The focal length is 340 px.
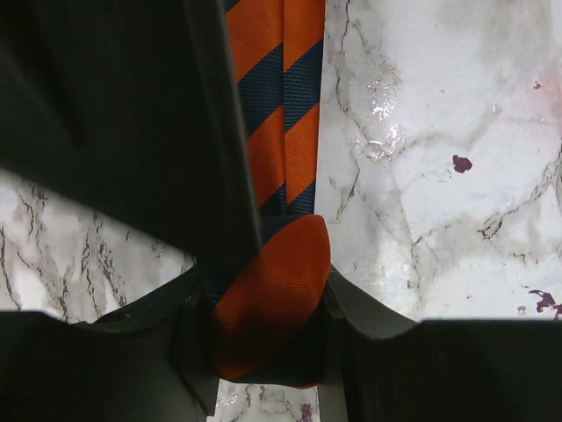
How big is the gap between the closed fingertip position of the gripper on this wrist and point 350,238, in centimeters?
3.9

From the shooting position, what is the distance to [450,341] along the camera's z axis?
0.106ft

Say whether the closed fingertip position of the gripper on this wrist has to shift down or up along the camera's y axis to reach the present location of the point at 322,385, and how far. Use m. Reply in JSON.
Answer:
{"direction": "down", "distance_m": 0.031}

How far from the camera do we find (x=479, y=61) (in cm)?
15.4

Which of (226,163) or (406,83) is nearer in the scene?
(226,163)

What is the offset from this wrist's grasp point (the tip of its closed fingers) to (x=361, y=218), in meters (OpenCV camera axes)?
(0.042, -0.017, 0.008)

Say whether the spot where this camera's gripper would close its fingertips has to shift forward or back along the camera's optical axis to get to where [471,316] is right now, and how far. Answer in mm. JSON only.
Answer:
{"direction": "forward", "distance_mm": 19}

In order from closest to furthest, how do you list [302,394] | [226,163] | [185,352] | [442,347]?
[442,347]
[226,163]
[185,352]
[302,394]

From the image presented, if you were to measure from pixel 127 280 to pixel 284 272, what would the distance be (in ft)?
0.299

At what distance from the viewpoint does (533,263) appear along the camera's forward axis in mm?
163

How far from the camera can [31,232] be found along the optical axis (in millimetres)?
151

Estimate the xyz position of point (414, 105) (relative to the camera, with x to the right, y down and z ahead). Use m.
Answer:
(0.059, -0.050, 0.155)

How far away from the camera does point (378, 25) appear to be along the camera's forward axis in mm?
151

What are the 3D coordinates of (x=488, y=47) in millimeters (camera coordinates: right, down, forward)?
(93, -76, 154)

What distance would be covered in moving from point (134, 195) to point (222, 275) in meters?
0.049

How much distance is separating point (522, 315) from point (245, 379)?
0.140 metres

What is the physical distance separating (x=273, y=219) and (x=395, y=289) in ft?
0.270

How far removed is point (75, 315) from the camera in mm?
155

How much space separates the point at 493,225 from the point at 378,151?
6.5 cm

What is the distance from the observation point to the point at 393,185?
157mm

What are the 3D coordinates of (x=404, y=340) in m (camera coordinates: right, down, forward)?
(0.014, 0.015, 0.040)

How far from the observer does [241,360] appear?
0.100 metres

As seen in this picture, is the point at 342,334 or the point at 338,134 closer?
the point at 342,334

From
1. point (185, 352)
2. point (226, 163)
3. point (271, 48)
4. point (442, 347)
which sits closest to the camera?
point (442, 347)

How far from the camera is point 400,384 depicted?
43 millimetres

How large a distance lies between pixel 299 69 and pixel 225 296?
9.9 cm

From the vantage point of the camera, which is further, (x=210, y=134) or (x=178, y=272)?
(x=178, y=272)
